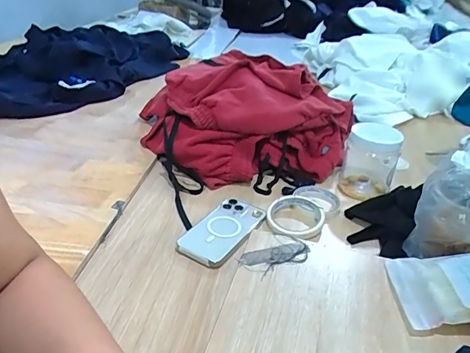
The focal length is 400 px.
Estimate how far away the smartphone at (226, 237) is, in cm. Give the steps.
Edge pixels: (245, 202), (193, 259)
Real span parallel to the image plane ≈ 12.4 cm
Span in the image = √((245 - 193)² + (259 - 202)²) = 77 px
Distance from the camera = focal length × real span / span in the image = 400 × 12.4 / 77 = 64.4 cm
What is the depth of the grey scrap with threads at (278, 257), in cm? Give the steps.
Edge pixels: (240, 264), (309, 247)
Real span parallel to the image plane ≈ 9.6 cm
Span in the image = √((309 - 240)² + (264 - 247)²) = 71 px
Distance from the camera = focal length × real span / span in the image = 400 × 9.6 / 71 = 54.1 cm
